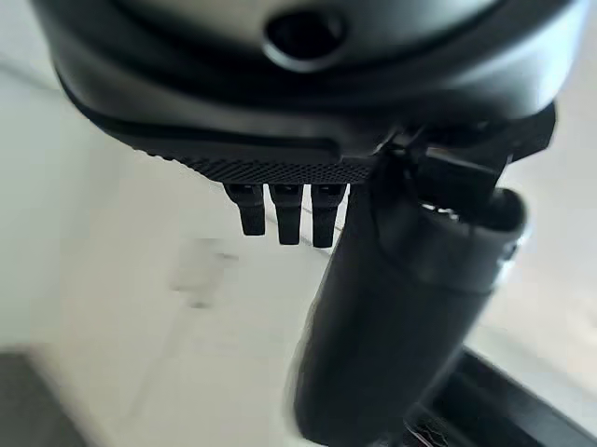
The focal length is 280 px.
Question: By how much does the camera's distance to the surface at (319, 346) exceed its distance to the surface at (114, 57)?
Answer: 4.8 cm.

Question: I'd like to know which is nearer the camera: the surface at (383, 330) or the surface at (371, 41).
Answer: The surface at (371, 41).

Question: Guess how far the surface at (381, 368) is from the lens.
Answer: 8.2 cm.

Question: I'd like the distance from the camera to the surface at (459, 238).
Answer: 6.0 cm.

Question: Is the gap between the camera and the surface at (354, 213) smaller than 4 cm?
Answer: No.

